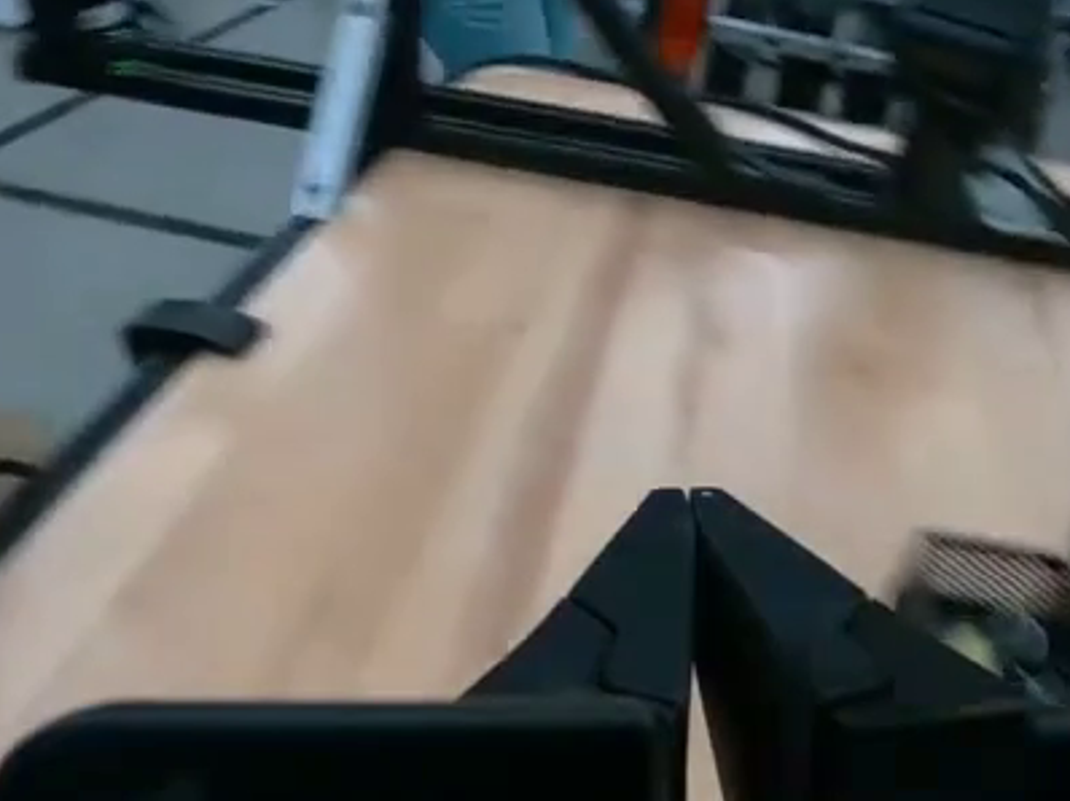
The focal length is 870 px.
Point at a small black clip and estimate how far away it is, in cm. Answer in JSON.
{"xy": [178, 329], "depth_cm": 39.3}
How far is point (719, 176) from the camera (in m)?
0.561
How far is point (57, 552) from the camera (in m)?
0.303
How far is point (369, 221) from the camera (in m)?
0.499
